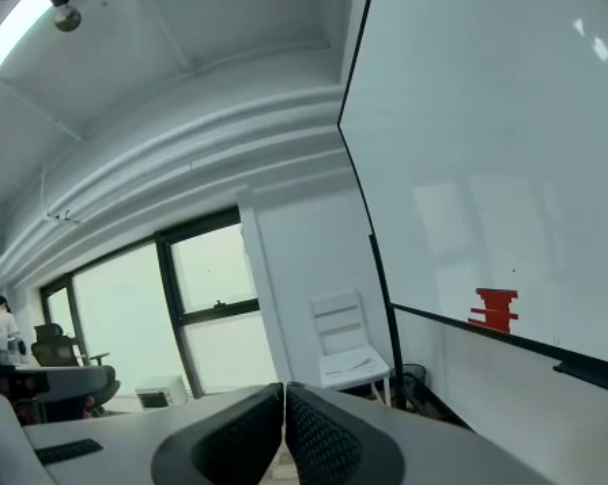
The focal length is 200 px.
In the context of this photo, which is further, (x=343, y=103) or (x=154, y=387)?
(x=154, y=387)

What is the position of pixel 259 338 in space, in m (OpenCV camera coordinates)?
(-0.392, 0.846, 1.646)

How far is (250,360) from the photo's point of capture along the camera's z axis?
5.301 feet

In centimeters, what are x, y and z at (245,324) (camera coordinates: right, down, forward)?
(-51.7, 71.5, 166.9)

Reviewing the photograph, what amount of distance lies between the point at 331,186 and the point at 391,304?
1026mm

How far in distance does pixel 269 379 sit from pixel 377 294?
122.4 cm

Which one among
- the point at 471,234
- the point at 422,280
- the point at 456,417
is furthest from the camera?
the point at 456,417

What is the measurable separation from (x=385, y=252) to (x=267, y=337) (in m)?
1.040

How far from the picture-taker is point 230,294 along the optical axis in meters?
1.726

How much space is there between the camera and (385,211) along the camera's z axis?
2.546 feet

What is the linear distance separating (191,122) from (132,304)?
1.871 metres

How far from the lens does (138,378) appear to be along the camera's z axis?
1.524 meters

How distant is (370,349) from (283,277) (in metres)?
0.808

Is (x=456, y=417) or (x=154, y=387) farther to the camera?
(x=154, y=387)

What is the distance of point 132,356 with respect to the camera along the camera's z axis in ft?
5.157

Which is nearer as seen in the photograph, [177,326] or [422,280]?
[422,280]

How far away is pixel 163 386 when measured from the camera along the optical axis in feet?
4.212

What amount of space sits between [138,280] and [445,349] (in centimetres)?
265.9

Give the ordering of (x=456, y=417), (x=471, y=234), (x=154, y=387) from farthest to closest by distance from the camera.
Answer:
(x=154, y=387) > (x=456, y=417) > (x=471, y=234)

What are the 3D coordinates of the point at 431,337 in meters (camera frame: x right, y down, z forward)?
(0.784, 0.539, 1.054)

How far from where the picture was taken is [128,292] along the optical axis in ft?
5.595

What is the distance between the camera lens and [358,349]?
1312 mm

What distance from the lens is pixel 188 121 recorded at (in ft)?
5.099
